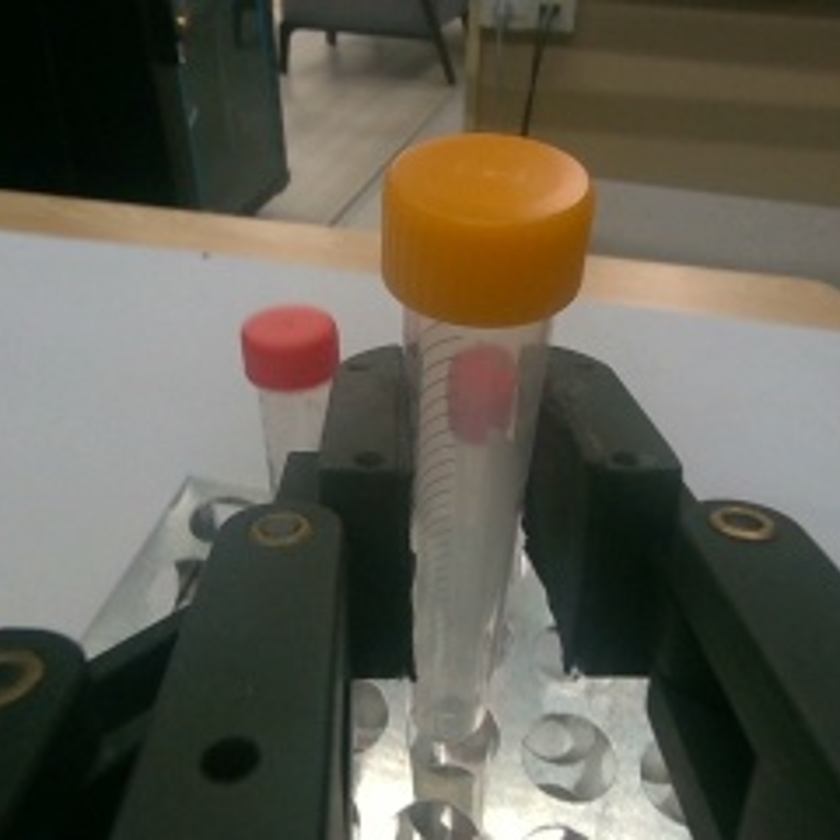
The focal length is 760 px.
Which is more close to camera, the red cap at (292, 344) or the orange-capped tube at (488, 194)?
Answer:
The orange-capped tube, I think.
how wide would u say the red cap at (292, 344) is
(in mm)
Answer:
Around 20 millimetres across.
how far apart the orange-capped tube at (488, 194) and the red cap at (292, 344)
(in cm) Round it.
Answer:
Straight line: 10 centimetres.
